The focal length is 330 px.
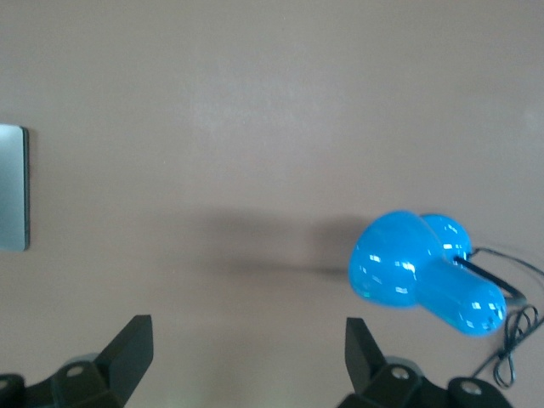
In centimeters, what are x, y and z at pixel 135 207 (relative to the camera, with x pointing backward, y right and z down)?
(-55.9, -23.6, 0.4)

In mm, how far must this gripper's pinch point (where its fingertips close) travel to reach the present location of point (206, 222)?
414

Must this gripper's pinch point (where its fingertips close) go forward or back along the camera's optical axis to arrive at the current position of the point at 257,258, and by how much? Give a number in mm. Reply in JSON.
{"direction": "forward", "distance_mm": 411}

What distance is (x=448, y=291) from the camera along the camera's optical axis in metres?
0.289

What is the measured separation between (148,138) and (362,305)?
18.52 inches

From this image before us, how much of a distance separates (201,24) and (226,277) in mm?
419

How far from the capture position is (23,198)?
54.7 centimetres

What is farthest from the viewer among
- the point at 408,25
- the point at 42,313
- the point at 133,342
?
the point at 42,313

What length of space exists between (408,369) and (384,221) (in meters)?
0.263

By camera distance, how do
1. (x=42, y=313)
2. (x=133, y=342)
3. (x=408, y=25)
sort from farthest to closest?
(x=42, y=313) > (x=408, y=25) > (x=133, y=342)

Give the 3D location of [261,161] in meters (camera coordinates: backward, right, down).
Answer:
(-0.549, -0.021, -0.072)

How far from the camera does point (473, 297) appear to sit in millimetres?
276

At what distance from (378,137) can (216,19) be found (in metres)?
0.322

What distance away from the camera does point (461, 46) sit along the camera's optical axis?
525mm

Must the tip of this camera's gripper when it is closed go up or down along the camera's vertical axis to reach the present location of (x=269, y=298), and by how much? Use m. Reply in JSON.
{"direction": "down", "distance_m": 0.107}

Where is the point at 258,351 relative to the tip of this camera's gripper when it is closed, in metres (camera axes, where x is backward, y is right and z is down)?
(-0.438, -0.017, 0.209)

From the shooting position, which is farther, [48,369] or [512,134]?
[48,369]

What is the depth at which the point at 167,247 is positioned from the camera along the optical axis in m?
0.570

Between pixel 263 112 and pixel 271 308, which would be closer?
pixel 263 112

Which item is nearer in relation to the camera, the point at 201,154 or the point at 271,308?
the point at 201,154

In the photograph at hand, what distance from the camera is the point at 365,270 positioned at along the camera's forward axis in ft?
1.127

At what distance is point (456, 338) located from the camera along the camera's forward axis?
0.601 metres

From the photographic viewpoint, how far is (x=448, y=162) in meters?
0.552

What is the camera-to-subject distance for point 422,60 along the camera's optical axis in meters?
0.528

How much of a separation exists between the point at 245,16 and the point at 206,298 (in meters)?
0.475

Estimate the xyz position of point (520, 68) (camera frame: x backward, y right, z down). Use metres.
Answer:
(-0.531, 0.401, -0.223)

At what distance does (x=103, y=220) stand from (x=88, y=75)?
0.783 ft
